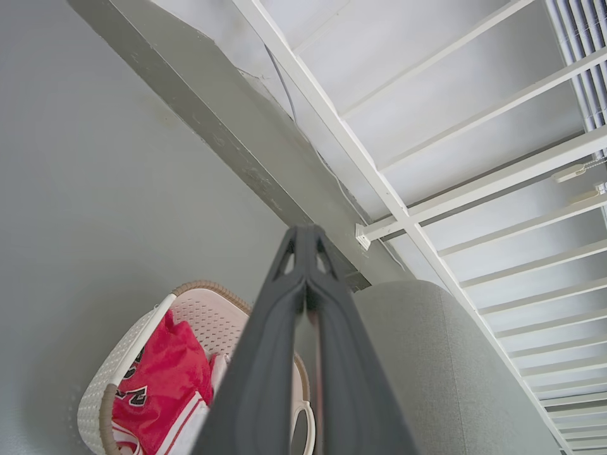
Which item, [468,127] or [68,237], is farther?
[468,127]

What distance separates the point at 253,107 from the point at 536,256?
110.0 centimetres

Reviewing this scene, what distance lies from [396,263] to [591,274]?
0.672 m

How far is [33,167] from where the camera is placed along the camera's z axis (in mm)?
425

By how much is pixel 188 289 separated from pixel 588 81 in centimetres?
95.4

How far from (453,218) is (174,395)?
1091 mm

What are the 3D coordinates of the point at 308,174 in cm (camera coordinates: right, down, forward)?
(1.6, -16.5, 95.3)

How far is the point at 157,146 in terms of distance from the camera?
0.618m

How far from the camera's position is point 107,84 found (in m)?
0.574

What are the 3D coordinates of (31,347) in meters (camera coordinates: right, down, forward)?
(-0.331, 0.146, 0.357)

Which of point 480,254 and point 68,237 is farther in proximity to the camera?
point 480,254

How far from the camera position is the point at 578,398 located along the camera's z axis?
1.528 m

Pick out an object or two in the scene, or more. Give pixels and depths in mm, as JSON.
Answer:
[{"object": "basket", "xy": [142, 341], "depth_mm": 320}]

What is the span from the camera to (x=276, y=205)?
32.83 inches

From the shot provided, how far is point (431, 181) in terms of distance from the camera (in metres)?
1.120

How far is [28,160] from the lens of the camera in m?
0.424

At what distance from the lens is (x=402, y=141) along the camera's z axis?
3.467 ft
